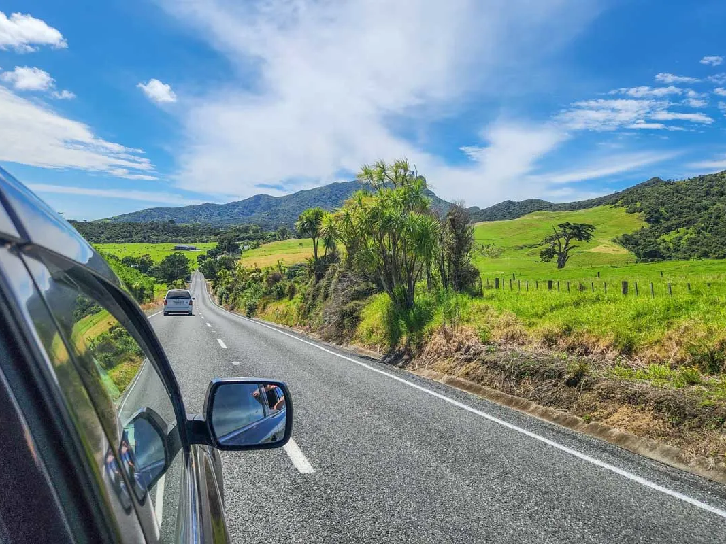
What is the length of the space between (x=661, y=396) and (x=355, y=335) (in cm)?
1021

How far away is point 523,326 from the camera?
30.5 feet

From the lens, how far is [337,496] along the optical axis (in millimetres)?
3792

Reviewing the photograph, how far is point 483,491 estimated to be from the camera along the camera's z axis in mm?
3857

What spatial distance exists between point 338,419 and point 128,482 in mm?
5182

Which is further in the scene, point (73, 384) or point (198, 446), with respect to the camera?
point (198, 446)

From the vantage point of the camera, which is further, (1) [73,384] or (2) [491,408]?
(2) [491,408]

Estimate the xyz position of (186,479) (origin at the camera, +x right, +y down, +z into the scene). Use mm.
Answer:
(-615, 724, 1641)

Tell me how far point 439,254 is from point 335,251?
10.2 metres

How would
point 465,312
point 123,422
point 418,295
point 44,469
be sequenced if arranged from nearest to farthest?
1. point 44,469
2. point 123,422
3. point 465,312
4. point 418,295

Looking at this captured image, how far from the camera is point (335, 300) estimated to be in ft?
59.5

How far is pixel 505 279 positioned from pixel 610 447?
41862 mm

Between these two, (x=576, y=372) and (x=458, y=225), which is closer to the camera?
(x=576, y=372)

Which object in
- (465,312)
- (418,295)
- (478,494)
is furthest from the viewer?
(418,295)

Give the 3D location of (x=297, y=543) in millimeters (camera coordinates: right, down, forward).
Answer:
(-433, 1787, 3078)

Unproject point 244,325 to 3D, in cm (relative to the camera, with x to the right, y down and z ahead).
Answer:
(-569, 257, 2256)

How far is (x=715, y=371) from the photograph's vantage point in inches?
234

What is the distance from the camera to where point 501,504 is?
11.9ft

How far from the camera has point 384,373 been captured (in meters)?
9.21

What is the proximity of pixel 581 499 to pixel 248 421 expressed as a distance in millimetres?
3121

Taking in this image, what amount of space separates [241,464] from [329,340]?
11.5 metres

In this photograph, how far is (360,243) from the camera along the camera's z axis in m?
13.9

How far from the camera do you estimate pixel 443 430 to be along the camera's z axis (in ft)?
17.8
